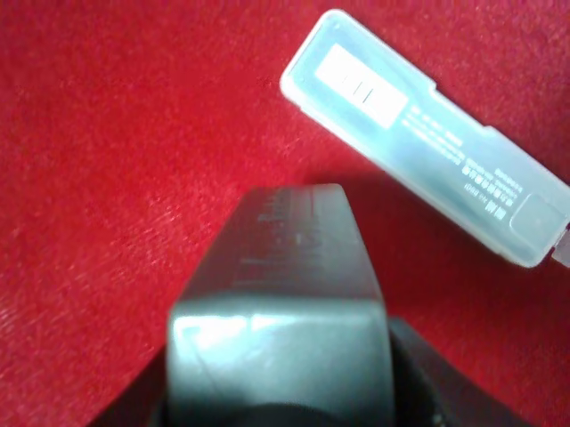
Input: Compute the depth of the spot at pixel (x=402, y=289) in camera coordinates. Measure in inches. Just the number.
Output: 7.5
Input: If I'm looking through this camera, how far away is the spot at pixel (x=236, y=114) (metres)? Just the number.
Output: 0.189
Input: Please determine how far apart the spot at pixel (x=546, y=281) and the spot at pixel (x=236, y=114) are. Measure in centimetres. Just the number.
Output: 12.4
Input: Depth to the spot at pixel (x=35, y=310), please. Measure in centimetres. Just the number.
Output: 18.5
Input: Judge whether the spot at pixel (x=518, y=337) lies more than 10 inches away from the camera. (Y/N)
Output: N
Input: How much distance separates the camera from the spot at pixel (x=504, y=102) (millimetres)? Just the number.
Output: 192
